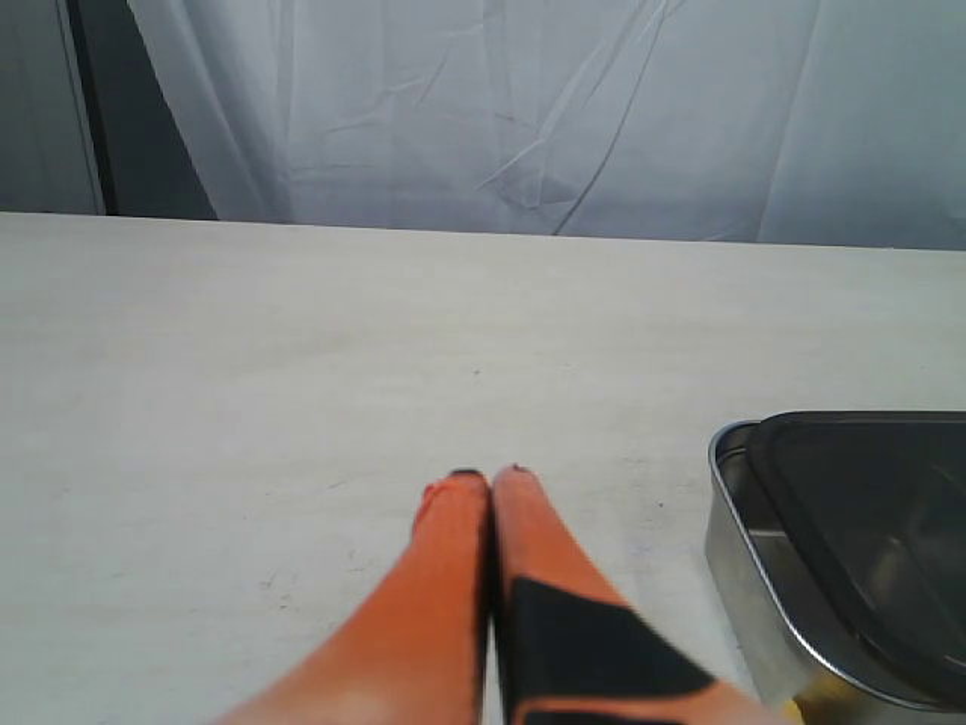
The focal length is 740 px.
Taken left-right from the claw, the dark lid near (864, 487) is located 18.4 cm right.
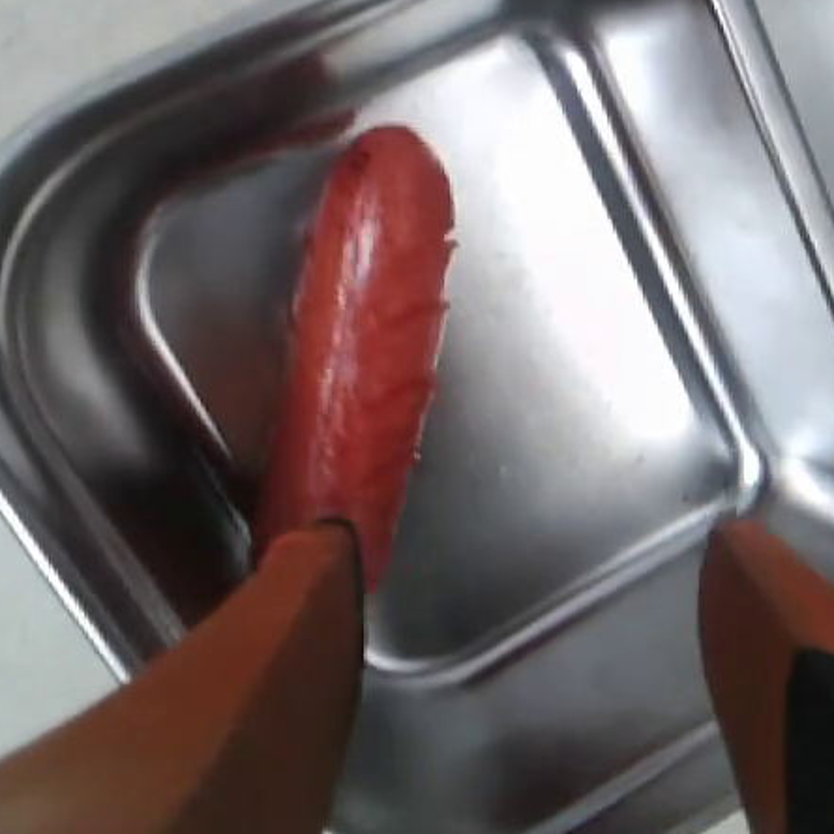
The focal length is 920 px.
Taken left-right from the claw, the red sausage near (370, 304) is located 2.9 cm left.
